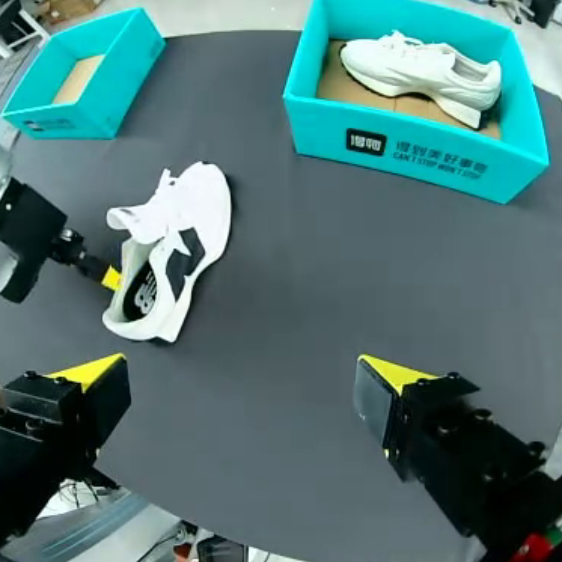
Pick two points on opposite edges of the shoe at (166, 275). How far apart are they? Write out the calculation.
True size ≈ 25.4 cm
Opposite edges: (164, 338), (171, 175)
Apparent size = sqrt((171 - 164)^2 + (338 - 175)^2) = 163 px
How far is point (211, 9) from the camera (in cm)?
184.5
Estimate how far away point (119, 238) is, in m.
0.550
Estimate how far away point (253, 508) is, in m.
0.371
